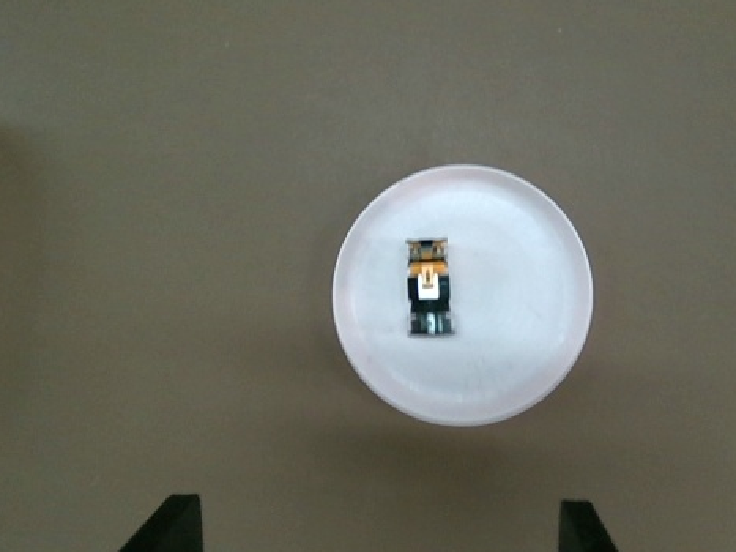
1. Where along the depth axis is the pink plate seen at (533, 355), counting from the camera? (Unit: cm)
44.6 centimetres.
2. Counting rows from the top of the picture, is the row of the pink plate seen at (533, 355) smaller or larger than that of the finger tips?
Smaller.
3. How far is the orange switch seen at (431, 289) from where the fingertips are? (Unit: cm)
27.0 centimetres.
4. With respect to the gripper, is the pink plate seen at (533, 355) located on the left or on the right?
Right.
